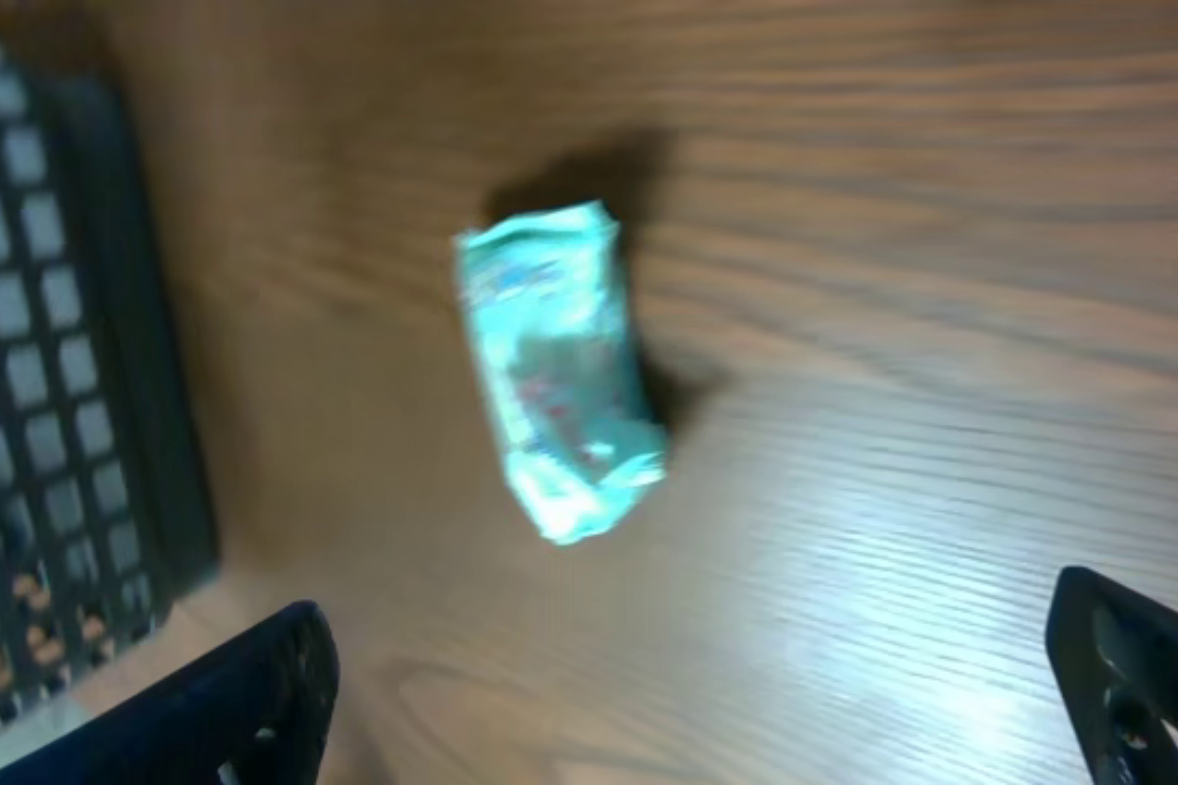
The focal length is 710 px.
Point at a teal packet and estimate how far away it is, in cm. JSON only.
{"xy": [579, 437], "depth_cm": 23.2}
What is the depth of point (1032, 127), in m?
0.18
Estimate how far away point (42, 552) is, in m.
0.36
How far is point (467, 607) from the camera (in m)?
0.34
